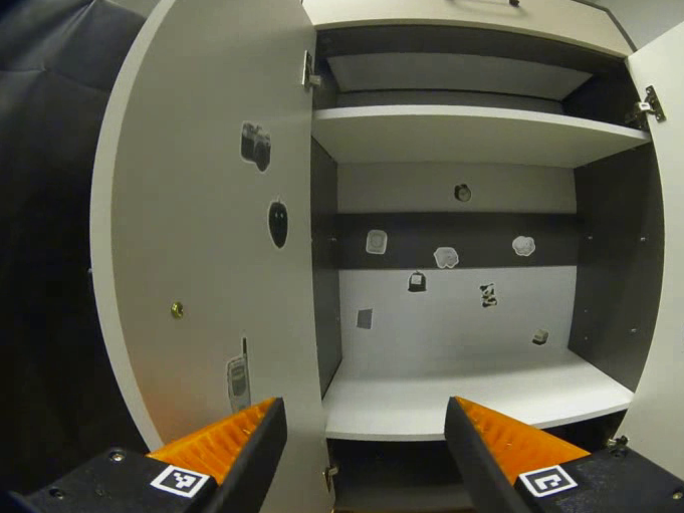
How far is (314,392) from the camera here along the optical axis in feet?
1.015

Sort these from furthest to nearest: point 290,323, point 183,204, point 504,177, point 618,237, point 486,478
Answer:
point 504,177 > point 618,237 > point 290,323 > point 183,204 > point 486,478

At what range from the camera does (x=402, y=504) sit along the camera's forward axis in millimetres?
342

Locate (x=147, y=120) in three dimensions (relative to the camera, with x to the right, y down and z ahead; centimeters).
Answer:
(-7.8, -6.0, 9.9)

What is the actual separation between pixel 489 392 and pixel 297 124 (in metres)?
0.480

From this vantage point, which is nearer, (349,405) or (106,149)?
(106,149)

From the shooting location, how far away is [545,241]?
1.688 feet

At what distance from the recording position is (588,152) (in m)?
0.370

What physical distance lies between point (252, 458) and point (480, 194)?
55.9 centimetres

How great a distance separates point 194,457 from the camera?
0.087 meters

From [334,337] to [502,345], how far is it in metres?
0.325

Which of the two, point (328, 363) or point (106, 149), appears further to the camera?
point (328, 363)

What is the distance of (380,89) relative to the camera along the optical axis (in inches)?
21.66

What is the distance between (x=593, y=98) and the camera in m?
0.367

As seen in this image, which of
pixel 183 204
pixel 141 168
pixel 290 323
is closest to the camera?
pixel 141 168

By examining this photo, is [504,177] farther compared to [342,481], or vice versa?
[504,177]

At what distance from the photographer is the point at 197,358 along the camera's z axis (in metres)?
0.130

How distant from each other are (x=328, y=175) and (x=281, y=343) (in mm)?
350

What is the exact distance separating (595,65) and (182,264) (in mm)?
610

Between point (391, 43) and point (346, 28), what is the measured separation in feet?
0.253

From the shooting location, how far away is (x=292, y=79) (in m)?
0.263

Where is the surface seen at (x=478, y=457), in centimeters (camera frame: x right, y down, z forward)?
(4.7, 8.1, 8.5)

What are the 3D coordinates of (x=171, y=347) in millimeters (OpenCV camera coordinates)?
(-71, 42, 114)
